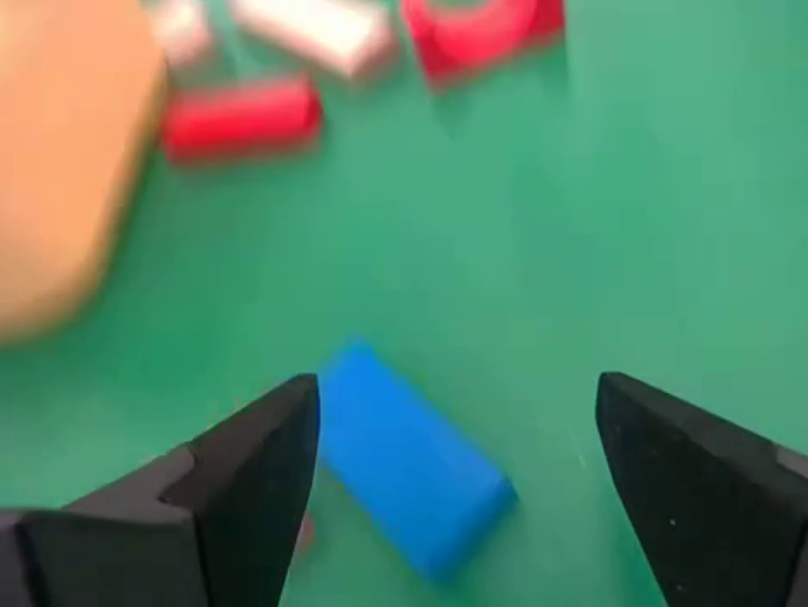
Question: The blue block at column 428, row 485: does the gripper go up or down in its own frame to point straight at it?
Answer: Down.

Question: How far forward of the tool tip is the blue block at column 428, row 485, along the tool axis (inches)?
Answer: ~0.8 inches.

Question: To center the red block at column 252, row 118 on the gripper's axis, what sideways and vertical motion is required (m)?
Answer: Left: 0.075 metres, up: 0.045 metres.

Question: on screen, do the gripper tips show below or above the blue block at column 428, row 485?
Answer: Above.

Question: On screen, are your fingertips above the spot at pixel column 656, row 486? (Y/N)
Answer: Y.

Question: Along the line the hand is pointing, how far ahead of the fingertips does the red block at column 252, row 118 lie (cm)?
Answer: ~15.5 centimetres.

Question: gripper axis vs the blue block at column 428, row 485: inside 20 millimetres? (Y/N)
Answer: N.

